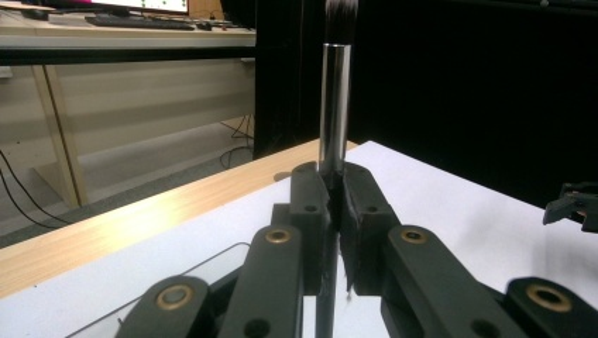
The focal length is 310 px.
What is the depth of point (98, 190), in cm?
148.1
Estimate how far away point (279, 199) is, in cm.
44.4
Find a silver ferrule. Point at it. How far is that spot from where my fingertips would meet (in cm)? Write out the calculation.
Where the fingertips would meet: at (325, 189), depth ≈ 11.4 cm
Silver ferrule: at (337, 52), depth ≈ 8.4 cm
Forward = object depth - fingertip depth = 8.4 - 11.4 = -3.0 cm
Right of the fingertips ≈ 0.1 cm
Down from the fingertips ≈ -3.9 cm
Total distance = √(forward² + right² + down²) = √((-3.0)² + 0.1² + (-3.9)²) = 4.9 cm
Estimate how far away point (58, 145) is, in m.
1.203
